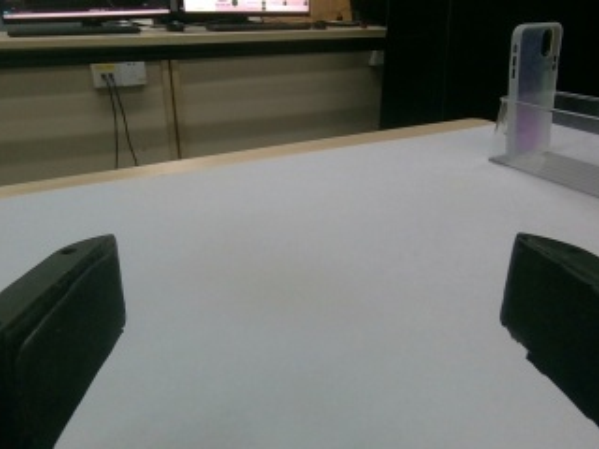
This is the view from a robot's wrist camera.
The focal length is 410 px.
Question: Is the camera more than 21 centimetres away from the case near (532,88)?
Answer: yes

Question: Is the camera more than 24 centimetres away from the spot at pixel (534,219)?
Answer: yes

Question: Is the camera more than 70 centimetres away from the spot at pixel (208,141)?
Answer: yes

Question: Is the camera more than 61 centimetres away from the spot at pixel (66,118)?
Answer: yes

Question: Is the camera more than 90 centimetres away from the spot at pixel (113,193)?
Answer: no

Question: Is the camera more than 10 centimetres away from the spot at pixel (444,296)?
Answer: yes

